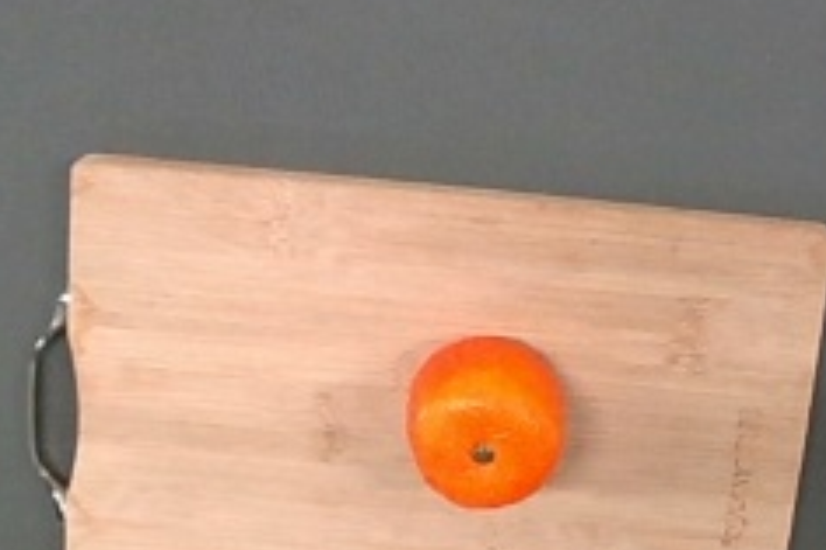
Estimate the orange's real width, not how big it looks in the image. -> I'd put it at 6.5 cm.
distance from the orange @ (484, 418) to the wooden cutting board @ (257, 523)? -> Estimated: 14.3 cm.
